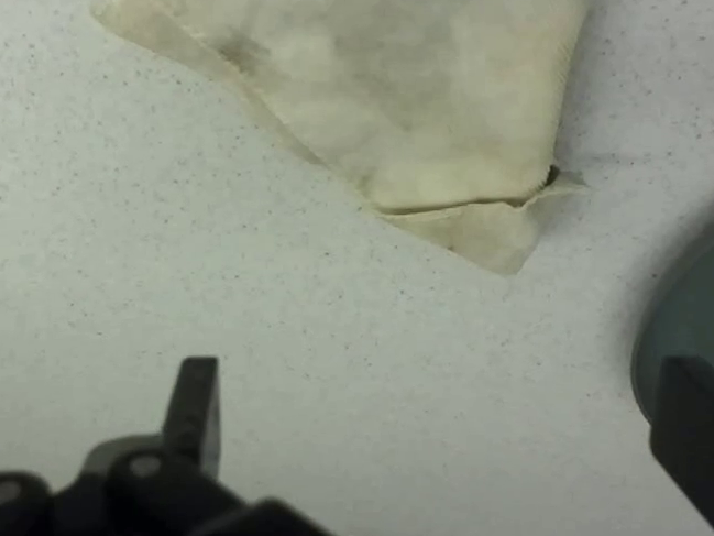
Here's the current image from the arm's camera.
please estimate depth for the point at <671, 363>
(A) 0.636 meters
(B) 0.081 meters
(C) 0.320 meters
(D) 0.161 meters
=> (D)
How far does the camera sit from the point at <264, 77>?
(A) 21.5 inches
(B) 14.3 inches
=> (B)
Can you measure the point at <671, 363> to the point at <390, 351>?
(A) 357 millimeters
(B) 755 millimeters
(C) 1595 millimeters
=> (A)
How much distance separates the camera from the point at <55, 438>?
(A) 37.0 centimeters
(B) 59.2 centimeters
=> (B)
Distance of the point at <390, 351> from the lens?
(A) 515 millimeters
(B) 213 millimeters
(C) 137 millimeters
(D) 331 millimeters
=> (A)
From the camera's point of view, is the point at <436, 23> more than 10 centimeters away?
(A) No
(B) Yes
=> (B)
